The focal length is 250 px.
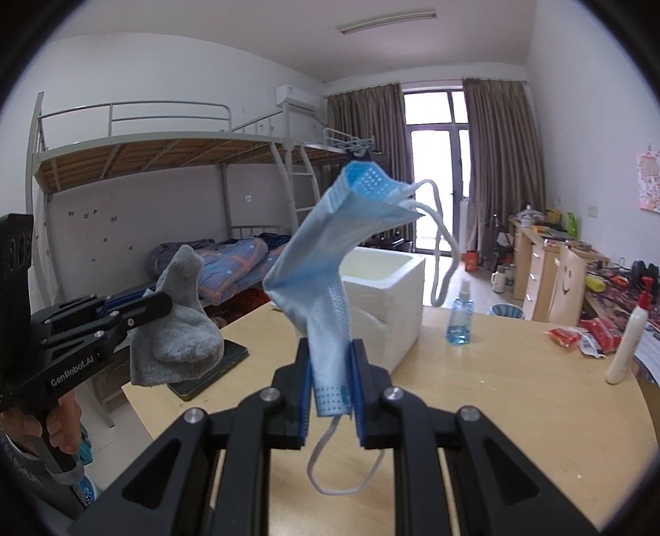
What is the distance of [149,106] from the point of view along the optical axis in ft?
4.934

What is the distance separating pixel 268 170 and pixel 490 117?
3117 millimetres

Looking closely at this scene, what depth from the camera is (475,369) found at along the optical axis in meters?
0.349

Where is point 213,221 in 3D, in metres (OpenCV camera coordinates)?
(-1.255, -0.633, 2.444)

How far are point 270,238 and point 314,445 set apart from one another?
1.971 m

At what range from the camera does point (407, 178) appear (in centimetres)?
339.0

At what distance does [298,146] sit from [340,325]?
2252mm

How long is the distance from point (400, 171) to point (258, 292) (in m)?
2.722

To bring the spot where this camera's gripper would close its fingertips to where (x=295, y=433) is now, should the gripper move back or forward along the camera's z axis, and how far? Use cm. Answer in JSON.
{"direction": "back", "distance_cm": 6.4}

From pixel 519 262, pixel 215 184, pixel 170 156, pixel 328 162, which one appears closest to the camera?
pixel 170 156

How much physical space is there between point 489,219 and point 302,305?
140.75 inches

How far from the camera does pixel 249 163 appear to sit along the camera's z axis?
269.5 centimetres

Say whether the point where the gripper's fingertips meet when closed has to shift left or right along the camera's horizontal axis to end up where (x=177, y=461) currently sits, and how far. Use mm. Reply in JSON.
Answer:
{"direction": "left", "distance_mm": 41}

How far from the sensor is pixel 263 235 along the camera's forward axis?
2.135 metres

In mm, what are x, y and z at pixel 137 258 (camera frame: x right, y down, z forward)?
(-1733, -199, 1780)

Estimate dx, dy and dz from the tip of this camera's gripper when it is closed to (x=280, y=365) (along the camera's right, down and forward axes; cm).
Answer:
(-8.8, 10.9, 28.4)

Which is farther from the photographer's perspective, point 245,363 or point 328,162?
point 328,162

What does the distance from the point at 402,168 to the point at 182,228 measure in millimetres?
3016

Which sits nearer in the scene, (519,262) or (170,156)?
(170,156)

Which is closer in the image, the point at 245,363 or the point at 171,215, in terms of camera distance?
the point at 245,363

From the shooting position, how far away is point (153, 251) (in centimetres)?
182.4

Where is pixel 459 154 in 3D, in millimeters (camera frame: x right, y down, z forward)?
(1862, -1828, 2981)

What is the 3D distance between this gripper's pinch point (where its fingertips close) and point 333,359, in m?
0.027

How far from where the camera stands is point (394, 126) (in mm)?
3188

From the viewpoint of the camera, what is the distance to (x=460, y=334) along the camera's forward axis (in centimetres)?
41.7

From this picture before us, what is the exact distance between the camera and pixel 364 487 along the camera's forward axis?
19.5 centimetres

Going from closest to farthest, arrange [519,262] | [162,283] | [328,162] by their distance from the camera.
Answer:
[162,283] → [519,262] → [328,162]
